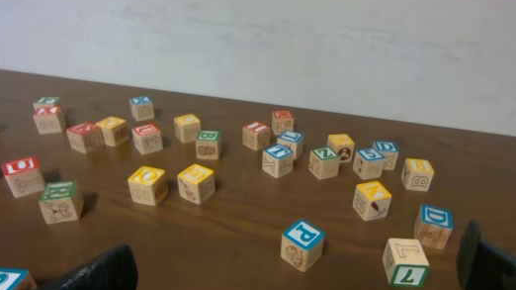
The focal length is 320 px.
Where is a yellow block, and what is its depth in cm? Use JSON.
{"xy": [195, 174], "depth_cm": 36.2}
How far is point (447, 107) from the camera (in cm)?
58.4
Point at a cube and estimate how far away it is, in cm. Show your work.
Location: (373, 197)
Endpoints: (372, 181), (372, 219)
Span in the image = 219 - 181 = 38 px
Actual span ≈ 4.3 cm
Depth = focal length · actual span / span in the image = 320 · 4.3 / 38 = 36.2 cm
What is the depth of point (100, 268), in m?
0.078
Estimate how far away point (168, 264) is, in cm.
29.4
